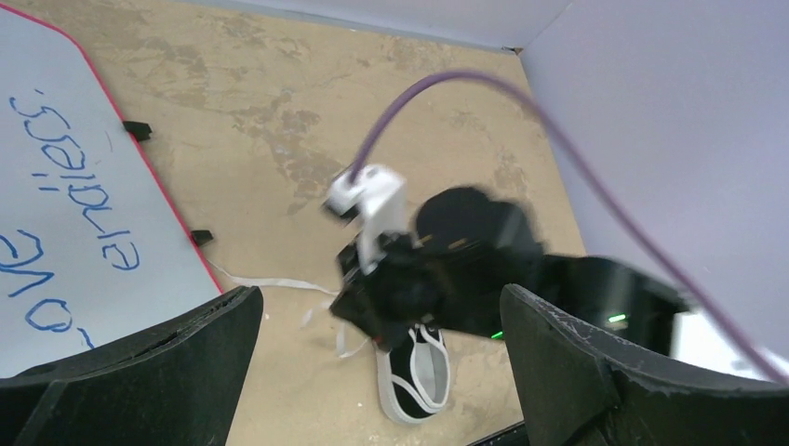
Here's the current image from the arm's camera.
(1) Is the board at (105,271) inside 20 cm of the manipulator's finger tips?
Solution: No.
(2) How far forward, along the gripper's axis, is the shoe from the tips of the jaws? Reply in plain English.
Solution: Estimated 12.2 cm.
(3) right of the claw: the shoe?
Solution: Yes.
